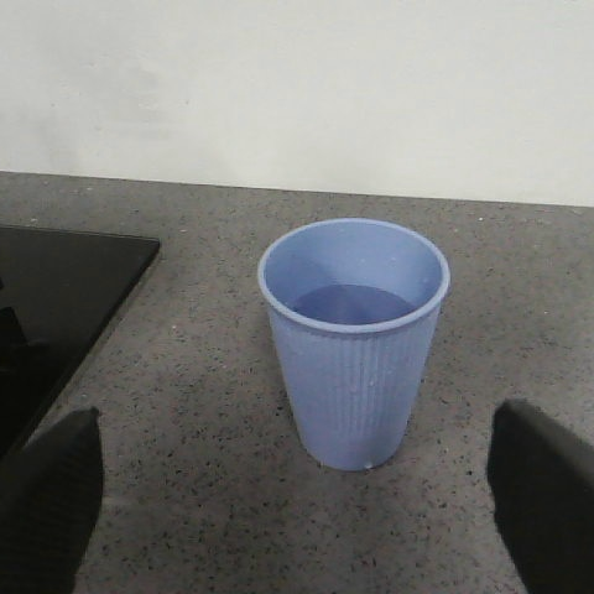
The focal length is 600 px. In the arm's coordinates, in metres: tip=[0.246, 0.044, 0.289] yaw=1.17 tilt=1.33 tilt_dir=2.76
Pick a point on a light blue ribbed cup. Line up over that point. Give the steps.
Light blue ribbed cup: pixel (353, 340)
Where the gripper would land: below the picture
Gap right in the picture ≈ 0.015 m
Gap up in the picture ≈ 0.102 m
Picture right, in the arm's axes = (cos(yaw), sin(yaw)) = (cos(1.17), sin(1.17)) = (0.390, 0.921)
Picture up, in the arm's axes = (-sin(yaw), cos(yaw)) = (-0.921, 0.390)
Move = gap right · picture right + gap up · picture up = 0.015 · (0.390, 0.921) + 0.102 · (-0.921, 0.390) = (-0.088, 0.054) m
New position = tip + move = (0.246, 0.044) + (-0.088, 0.054) = (0.158, 0.098) m
Length of the move = √((-0.088)² + 0.054²) = 0.103 m
Lined up to begin with (within 0.02 m)? 0.103 ≥ 0.02, so no
